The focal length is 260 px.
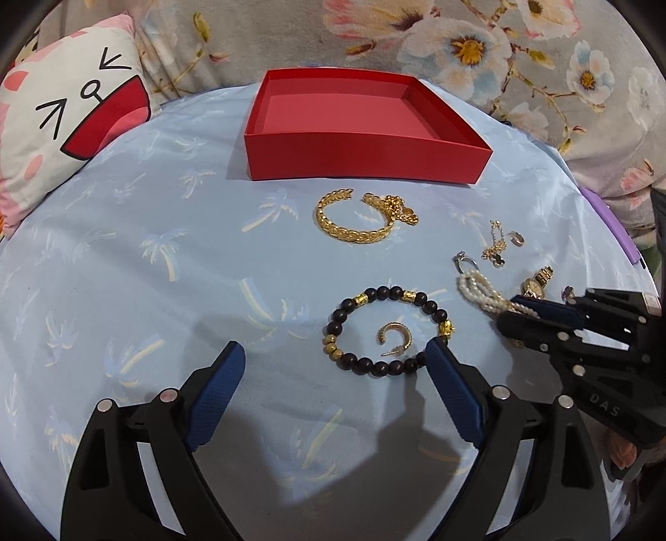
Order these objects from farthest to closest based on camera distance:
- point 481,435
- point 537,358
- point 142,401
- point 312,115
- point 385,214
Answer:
point 312,115 > point 385,214 > point 537,358 > point 142,401 > point 481,435

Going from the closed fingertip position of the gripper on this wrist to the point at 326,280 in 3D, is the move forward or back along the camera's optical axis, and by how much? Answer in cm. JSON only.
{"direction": "forward", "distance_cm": 2.3}

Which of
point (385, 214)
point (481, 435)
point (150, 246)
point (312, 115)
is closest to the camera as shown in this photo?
point (481, 435)

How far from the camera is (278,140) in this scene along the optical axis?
0.601 ft

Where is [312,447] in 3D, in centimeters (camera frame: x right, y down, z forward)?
(-0.9, 7.9, 9.4)

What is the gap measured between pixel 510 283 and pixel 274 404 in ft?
0.617

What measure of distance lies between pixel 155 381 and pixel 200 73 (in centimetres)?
52.1

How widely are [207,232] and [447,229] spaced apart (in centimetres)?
19.0

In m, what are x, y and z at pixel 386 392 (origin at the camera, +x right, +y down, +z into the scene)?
(0.026, 0.060, 0.114)

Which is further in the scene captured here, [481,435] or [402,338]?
[402,338]

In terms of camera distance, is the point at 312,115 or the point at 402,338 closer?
the point at 402,338

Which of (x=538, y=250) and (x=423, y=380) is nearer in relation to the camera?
(x=423, y=380)

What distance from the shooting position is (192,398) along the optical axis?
0.066 meters

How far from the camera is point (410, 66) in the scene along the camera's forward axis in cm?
34.4

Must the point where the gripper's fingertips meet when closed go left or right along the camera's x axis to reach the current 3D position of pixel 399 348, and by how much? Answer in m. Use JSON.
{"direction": "right", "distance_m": 0.036}

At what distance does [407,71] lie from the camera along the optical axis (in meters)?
0.354

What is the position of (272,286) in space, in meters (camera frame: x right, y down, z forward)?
(-0.035, 0.010, 0.146)

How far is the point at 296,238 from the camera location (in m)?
0.173

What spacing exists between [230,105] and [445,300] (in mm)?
395

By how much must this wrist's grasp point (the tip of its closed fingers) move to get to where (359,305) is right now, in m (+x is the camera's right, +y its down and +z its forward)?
(0.015, -0.015, 0.011)

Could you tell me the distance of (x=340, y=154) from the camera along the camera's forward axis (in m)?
0.202

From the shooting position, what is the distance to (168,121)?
0.268 m

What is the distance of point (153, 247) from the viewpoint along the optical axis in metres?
0.153

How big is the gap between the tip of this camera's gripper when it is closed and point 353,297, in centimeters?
2.8

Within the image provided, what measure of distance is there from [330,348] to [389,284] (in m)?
0.058

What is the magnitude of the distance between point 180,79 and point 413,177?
49.2 cm

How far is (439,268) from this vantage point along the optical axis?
0.170 m
